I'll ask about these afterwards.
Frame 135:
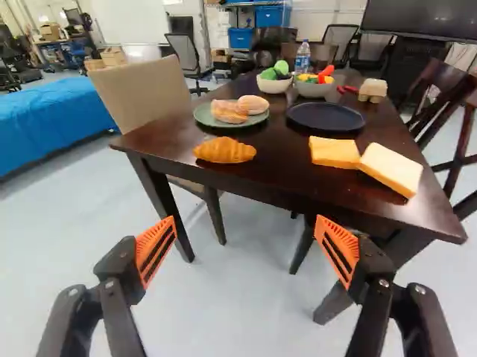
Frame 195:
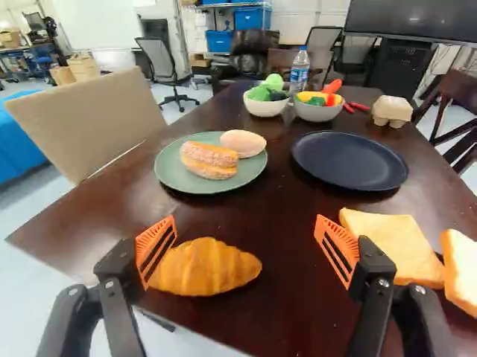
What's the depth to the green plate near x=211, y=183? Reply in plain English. The depth is 14.2 inches.
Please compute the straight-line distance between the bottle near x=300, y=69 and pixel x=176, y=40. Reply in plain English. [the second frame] Roughly 152.9 inches.
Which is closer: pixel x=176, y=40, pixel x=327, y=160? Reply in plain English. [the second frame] The closer one is pixel x=327, y=160.
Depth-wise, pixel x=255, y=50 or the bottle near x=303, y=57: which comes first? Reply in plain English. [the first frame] The bottle near x=303, y=57, I think.
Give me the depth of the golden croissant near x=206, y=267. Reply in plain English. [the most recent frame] I'd estimate 7.8 inches.
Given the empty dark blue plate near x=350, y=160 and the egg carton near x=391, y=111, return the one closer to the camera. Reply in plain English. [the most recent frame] Looks like the empty dark blue plate.
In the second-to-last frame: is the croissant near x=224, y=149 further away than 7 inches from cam Yes.
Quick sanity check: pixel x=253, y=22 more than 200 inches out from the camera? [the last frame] No.
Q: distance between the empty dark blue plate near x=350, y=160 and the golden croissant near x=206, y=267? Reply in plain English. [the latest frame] Somewhere around 15.9 inches.
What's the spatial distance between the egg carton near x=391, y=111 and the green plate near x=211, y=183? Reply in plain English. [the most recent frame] About 23.7 inches, straight-line.
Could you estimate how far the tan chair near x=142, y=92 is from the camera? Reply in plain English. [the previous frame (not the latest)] It's about 32.1 inches away.
